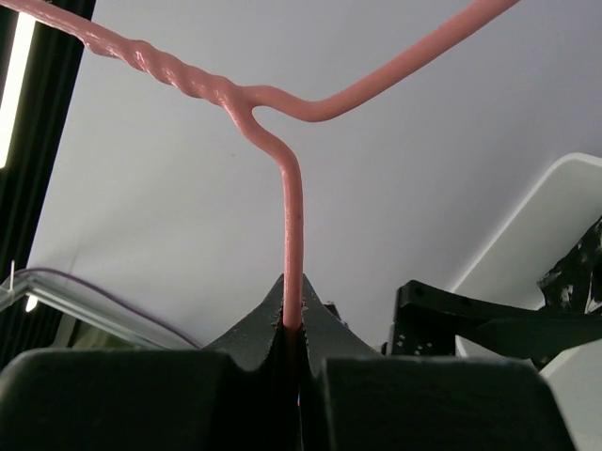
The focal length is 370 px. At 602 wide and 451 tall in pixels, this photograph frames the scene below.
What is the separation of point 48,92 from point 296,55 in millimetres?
2396

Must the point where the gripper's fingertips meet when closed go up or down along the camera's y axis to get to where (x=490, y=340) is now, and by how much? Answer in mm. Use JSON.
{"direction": "down", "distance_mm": 57}

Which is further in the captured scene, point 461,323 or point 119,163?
point 119,163

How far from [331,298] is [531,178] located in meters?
0.412

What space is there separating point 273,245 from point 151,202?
0.236m

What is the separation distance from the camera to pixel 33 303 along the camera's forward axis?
127.14 inches

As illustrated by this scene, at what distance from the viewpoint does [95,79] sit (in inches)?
23.54

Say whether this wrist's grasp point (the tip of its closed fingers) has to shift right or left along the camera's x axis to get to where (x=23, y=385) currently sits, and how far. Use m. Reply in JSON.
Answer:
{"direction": "left", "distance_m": 0.021}

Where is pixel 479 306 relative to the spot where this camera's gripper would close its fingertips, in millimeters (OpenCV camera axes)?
(125, 33, 100)

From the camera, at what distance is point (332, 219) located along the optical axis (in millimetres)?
663

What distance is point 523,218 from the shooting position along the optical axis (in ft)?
2.051

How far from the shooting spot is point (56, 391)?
31 mm

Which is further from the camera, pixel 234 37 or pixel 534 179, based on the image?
pixel 534 179

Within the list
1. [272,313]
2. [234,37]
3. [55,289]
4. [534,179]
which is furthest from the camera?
[55,289]

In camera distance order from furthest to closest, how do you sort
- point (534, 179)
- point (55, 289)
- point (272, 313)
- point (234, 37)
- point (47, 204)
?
point (55, 289), point (47, 204), point (534, 179), point (234, 37), point (272, 313)

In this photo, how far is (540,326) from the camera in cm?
22.9

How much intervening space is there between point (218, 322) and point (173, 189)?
0.291 meters

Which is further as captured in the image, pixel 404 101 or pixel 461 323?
pixel 404 101

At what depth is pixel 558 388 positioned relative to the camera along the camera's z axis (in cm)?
44.2

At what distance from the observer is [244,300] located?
2.424 feet

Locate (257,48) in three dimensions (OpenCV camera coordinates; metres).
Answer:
(-0.067, -0.278, 0.565)

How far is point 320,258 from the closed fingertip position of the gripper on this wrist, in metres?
0.548

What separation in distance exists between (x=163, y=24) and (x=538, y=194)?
2.172 ft

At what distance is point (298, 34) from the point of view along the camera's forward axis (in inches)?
21.81

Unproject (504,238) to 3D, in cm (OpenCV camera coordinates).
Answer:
(35.7, 1.7, 64.1)

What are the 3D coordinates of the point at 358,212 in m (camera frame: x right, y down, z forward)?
(0.103, -0.028, 0.656)

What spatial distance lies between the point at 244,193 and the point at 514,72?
0.470 meters
